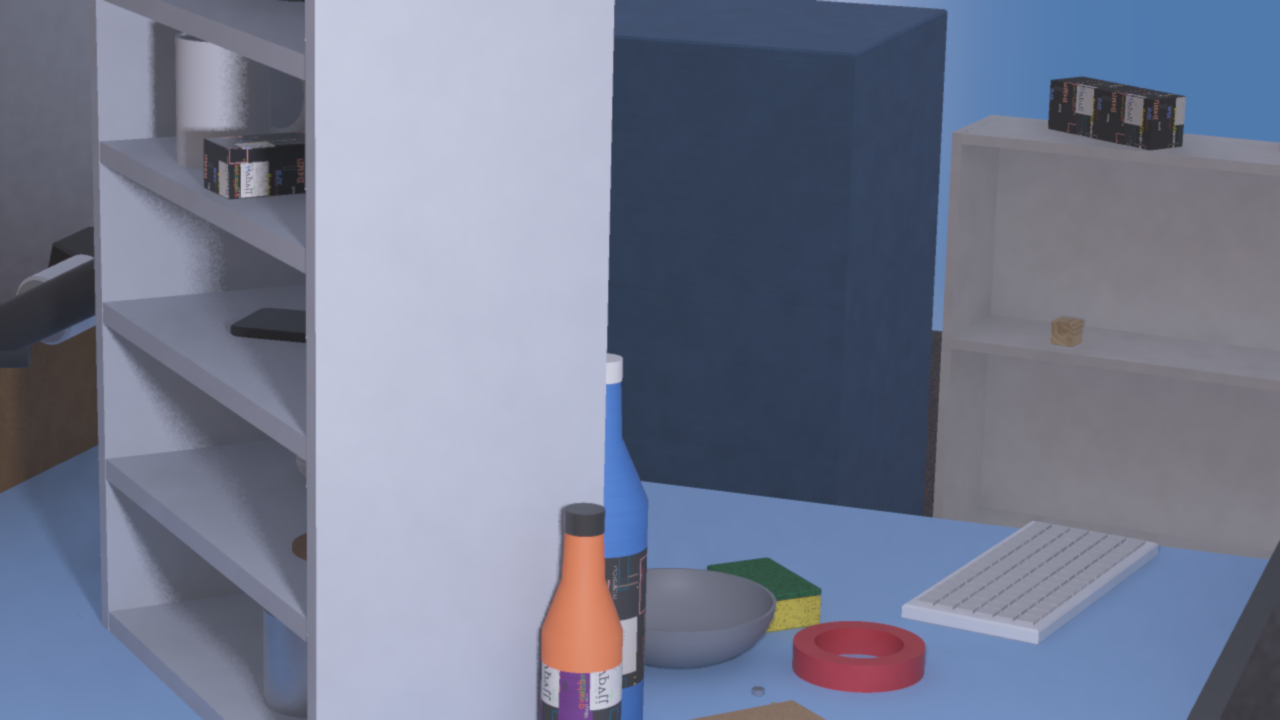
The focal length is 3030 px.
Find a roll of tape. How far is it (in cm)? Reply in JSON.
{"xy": [858, 673], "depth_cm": 250.6}
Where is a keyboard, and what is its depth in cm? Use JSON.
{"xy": [1031, 582], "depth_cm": 274.9}
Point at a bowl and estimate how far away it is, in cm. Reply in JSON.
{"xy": [704, 610], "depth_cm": 264.6}
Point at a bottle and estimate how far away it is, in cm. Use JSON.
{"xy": [582, 628], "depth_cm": 220.4}
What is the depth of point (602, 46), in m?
2.173
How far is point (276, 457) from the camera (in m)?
2.592
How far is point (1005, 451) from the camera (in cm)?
456.7
